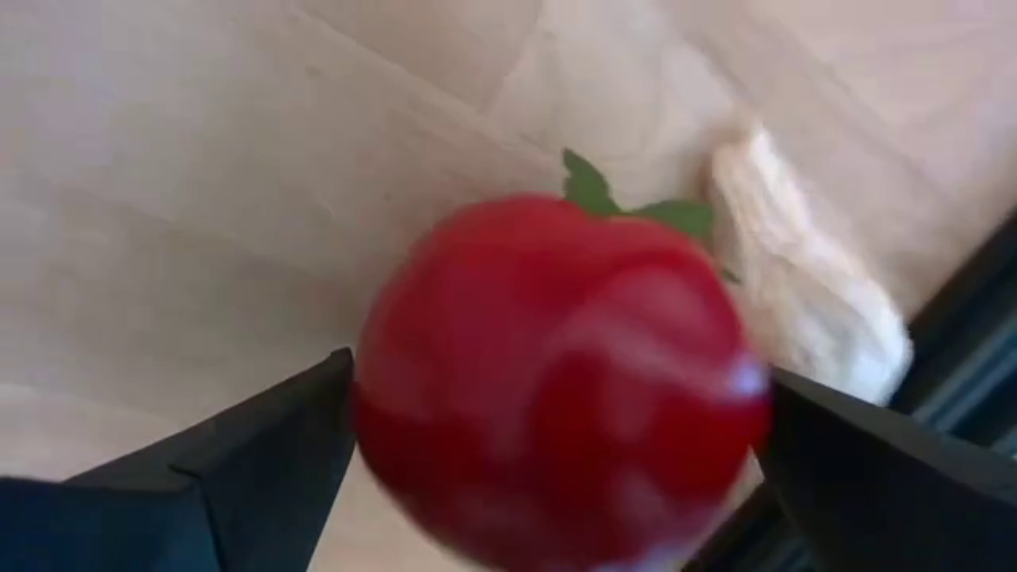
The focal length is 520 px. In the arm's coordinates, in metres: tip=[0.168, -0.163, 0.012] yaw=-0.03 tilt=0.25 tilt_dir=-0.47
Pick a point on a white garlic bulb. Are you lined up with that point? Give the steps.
White garlic bulb: pixel (803, 270)
Going straight down, the gripper lands at: (559, 376)
Offset right in the image ~ 0.057 m
Offset up in the image ~ 0.018 m
Image right, in the arm's axes = (cos(yaw), sin(yaw)) = (cos(-0.03), sin(-0.03)) = (1.000, -0.030)
Image up, in the arm's axes = (-sin(yaw), cos(yaw)) = (0.030, 1.000)
Move = offset right * image right + offset up * image up = 0.057 * (1.000, -0.030) + 0.018 * (0.030, 1.000) = (0.058, 0.016) m
New position = tip + move = (0.168, -0.163) + (0.058, 0.016) = (0.226, -0.147) m
Length of the move = sqrt(0.058**2 + 0.016**2) = 0.060 m
Lined up (within 0.02 m)? 0.060 >= 0.02, so no
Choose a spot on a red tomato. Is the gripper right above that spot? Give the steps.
Red tomato: pixel (556, 382)
Going straight down, the gripper lands at: (559, 376)
Offset right in the image ~ -0.011 m
Offset up in the image ~ 0.021 m
Image right, in the arm's axes = (cos(yaw), sin(yaw)) = (cos(-0.03), sin(-0.03)) = (1.000, -0.030)
Image up, in the arm's axes = (-sin(yaw), cos(yaw)) = (0.030, 1.000)
Move = offset right * image right + offset up * image up = -0.011 * (1.000, -0.030) + 0.021 * (0.030, 1.000) = (-0.010, 0.021) m
New position = tip + move = (0.168, -0.163) + (-0.010, 0.021) = (0.158, -0.142) m
Length of the move = sqrt((-0.010)**2 + 0.021**2) = 0.023 m
Lined up (within 0.02 m)? 0.023 >= 0.02, so no
